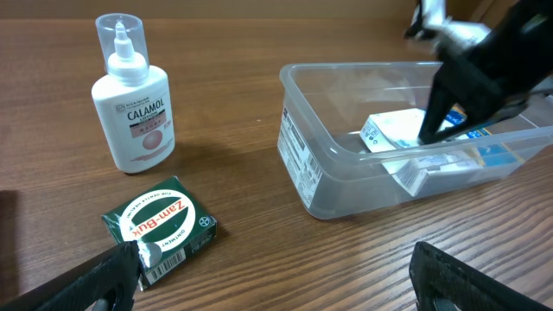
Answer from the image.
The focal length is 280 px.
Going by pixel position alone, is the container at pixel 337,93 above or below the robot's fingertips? In the frame, the container at pixel 337,93 is above the robot's fingertips.
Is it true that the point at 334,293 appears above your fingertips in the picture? No.
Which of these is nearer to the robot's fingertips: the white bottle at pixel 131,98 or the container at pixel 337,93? The jaws are nearer to one of the white bottle at pixel 131,98 and the container at pixel 337,93, namely the white bottle.
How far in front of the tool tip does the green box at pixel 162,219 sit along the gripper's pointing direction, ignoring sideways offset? Along where the gripper points, the separation between its tips and the green box at pixel 162,219 is 10 centimeters.
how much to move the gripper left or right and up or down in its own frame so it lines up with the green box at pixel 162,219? The sideways and vertical offset from the gripper's axis to the green box at pixel 162,219 is 9 centimeters left and 7 centimeters down.
